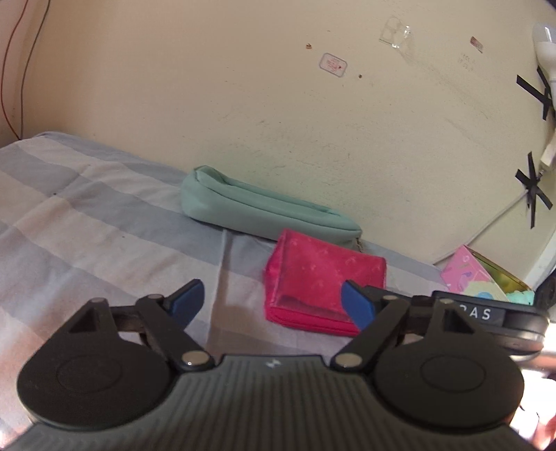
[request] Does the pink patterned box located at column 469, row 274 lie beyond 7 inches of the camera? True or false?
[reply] True
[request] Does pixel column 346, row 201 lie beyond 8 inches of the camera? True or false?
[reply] True
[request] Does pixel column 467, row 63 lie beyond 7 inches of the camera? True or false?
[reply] True
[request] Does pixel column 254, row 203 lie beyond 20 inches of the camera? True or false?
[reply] False
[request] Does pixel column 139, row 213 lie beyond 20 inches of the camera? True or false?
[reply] False
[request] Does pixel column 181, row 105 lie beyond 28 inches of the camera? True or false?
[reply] False
